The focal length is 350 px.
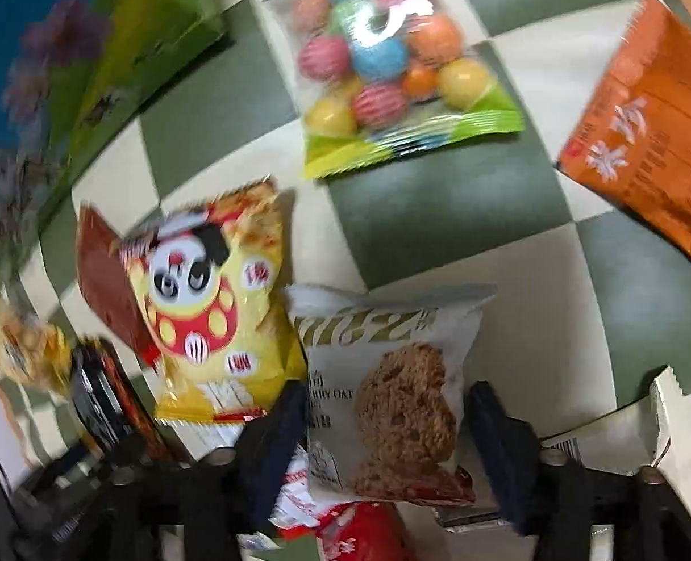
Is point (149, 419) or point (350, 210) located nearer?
point (350, 210)

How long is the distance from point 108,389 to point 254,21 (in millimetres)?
245

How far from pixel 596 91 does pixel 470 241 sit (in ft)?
0.252

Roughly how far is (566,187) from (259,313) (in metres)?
0.121

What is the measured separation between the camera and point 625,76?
0.080 meters

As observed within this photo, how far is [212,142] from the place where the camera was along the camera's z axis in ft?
0.494

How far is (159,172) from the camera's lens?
163 mm

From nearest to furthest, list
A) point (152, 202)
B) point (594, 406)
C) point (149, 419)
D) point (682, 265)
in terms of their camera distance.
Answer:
point (682, 265), point (594, 406), point (152, 202), point (149, 419)

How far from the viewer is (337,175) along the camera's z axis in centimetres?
13.3

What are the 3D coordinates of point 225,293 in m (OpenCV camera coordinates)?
(-0.046, 0.004, 0.129)

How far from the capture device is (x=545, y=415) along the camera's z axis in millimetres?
119

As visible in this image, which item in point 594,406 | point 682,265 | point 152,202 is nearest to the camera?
point 682,265

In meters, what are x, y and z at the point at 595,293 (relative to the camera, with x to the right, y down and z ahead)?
(0.089, 0.004, 0.103)

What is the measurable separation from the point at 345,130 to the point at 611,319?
0.402 feet

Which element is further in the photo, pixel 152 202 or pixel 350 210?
pixel 152 202

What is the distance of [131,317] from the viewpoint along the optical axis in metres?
0.177

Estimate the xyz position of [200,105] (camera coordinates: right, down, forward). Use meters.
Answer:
(-0.074, -0.087, 0.149)

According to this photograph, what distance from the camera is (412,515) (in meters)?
0.156

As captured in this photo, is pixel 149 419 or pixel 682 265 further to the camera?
pixel 149 419

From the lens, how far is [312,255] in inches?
5.62

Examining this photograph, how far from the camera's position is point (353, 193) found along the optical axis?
132mm

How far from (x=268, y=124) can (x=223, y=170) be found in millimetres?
30

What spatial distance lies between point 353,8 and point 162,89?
0.113 metres
